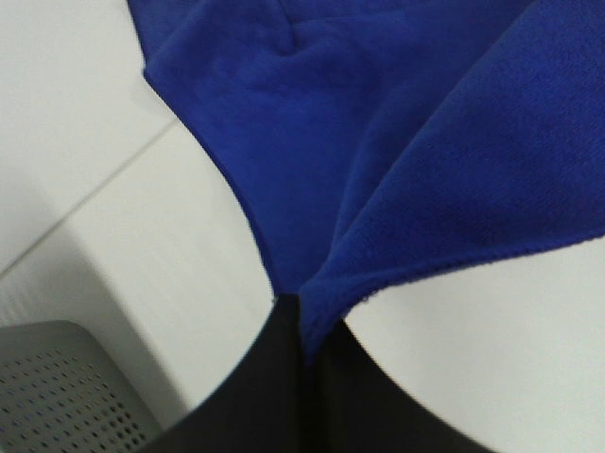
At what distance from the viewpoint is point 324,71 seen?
39.6 cm

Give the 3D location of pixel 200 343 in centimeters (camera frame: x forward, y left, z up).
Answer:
(40.3, 8.6, -11.8)

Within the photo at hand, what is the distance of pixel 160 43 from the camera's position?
44.2 centimetres

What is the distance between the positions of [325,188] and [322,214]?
0.074ft

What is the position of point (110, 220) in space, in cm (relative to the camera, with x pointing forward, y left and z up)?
(43.8, 17.8, -1.4)

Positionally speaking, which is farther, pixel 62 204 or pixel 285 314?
pixel 62 204

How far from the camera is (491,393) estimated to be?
1.157 ft

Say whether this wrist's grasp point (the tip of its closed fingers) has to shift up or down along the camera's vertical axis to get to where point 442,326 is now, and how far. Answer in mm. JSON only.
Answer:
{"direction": "down", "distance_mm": 62}

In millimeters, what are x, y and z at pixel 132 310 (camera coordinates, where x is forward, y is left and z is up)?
(420, 150, -93)

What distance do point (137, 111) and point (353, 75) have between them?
208 mm

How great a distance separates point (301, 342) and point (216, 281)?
322 millimetres

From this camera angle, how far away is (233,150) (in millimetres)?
413

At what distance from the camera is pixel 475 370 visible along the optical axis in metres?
0.357

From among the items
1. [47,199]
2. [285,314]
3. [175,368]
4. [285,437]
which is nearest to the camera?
[285,437]

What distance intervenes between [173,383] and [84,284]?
0.124 meters

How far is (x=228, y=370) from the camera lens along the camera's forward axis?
1.298 ft

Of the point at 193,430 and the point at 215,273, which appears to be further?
the point at 215,273

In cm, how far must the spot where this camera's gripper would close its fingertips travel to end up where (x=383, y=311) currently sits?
26.8

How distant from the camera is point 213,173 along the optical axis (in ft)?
1.384

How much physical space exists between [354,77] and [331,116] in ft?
0.123

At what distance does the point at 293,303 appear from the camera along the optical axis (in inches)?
4.33

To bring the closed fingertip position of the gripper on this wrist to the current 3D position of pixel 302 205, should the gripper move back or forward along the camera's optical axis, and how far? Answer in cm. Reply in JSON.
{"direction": "forward", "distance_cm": 27.1}

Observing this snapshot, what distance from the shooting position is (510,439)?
1.137 ft

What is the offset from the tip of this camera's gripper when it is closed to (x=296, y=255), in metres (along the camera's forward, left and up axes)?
(0.263, 0.004, -0.009)

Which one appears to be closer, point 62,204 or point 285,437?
point 285,437

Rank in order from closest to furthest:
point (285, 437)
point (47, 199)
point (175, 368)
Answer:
point (285, 437) → point (175, 368) → point (47, 199)

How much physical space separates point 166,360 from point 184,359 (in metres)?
0.017
